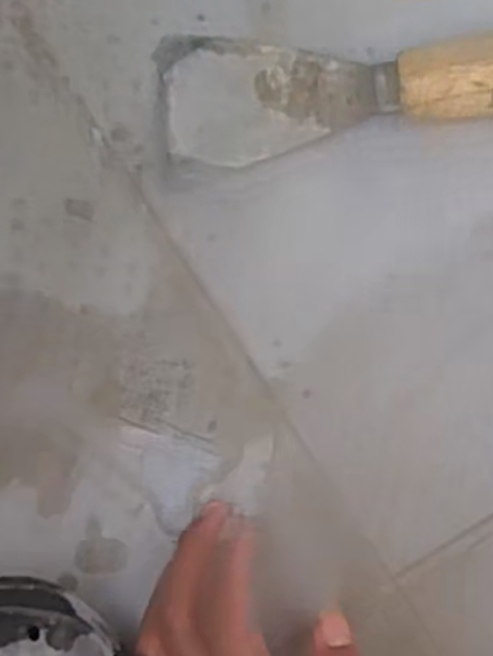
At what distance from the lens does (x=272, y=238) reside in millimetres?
428

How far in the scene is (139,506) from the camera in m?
0.433

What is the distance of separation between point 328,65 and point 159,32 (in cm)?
7.9

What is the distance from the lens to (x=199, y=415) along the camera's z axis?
0.434m

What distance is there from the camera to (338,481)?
0.424 metres

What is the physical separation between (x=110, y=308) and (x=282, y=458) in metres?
0.103

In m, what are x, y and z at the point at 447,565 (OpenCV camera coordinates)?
(0.090, 0.107, 0.414)

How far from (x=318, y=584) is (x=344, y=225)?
0.525 feet

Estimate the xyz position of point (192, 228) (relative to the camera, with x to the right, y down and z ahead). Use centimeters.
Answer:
(-2.3, -4.4, 43.6)

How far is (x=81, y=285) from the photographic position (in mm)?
444

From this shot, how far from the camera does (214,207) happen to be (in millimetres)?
432

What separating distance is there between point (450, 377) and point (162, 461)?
0.136 m

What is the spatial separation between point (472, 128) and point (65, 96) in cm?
18.1

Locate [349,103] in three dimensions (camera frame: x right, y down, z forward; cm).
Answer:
(4.5, -9.5, 41.7)

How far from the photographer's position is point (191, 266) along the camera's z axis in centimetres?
43.6

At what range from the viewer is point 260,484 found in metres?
0.427

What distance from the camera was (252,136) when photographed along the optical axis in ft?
1.374

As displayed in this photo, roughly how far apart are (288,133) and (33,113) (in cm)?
11.7
